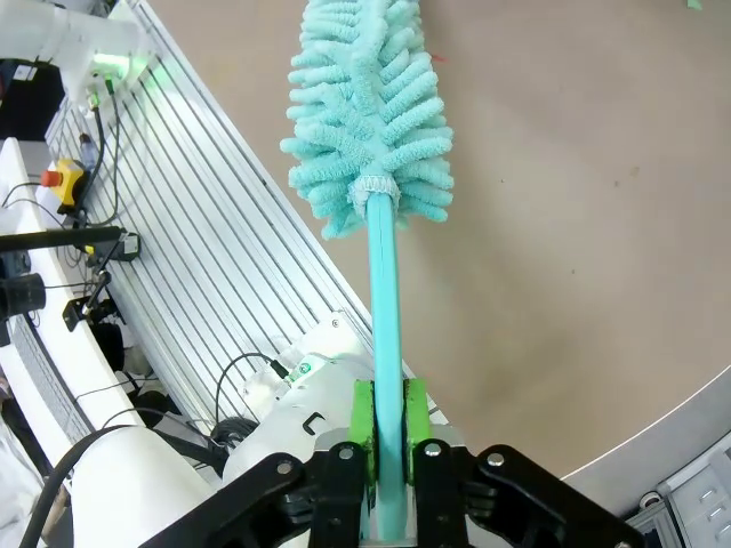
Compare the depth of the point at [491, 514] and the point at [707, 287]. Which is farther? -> the point at [707, 287]
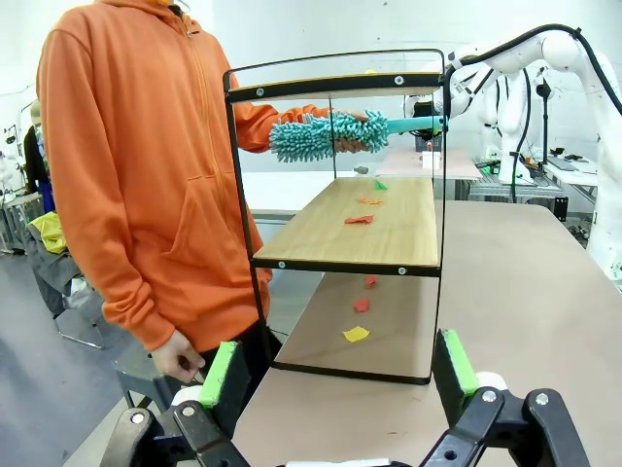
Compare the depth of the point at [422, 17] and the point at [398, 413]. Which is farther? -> the point at [422, 17]
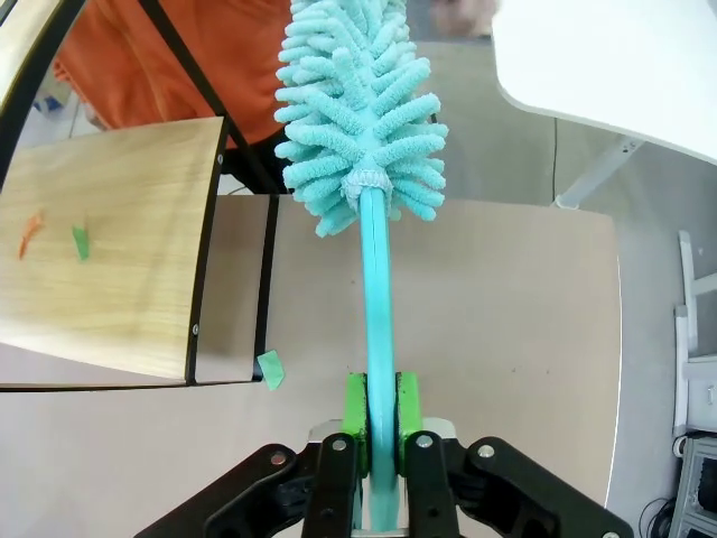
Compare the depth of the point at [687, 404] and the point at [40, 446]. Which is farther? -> the point at [687, 404]
